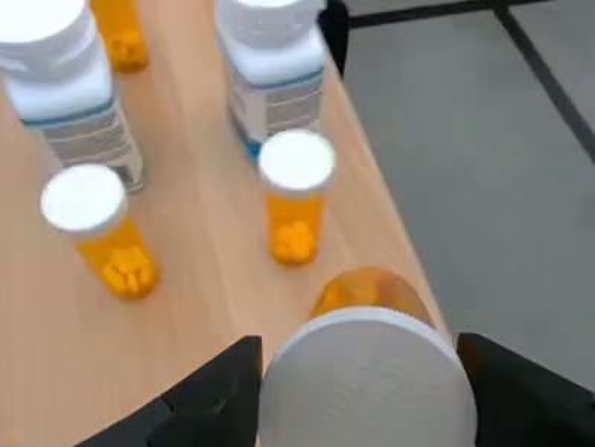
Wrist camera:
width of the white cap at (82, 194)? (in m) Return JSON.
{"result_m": 0.027}

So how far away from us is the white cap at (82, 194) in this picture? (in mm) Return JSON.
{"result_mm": 156}

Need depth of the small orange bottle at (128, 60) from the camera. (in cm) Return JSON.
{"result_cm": 25.6}

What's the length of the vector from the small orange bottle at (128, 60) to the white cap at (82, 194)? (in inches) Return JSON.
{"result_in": 5.3}

